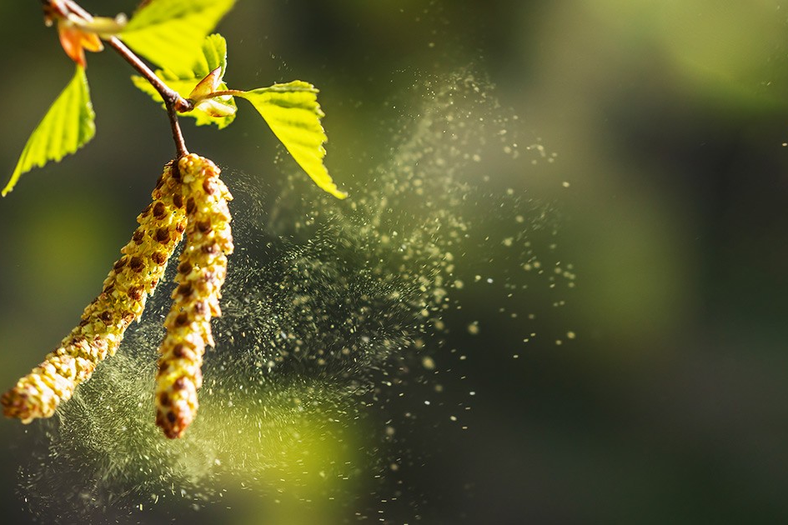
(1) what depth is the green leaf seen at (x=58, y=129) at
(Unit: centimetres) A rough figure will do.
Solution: 23
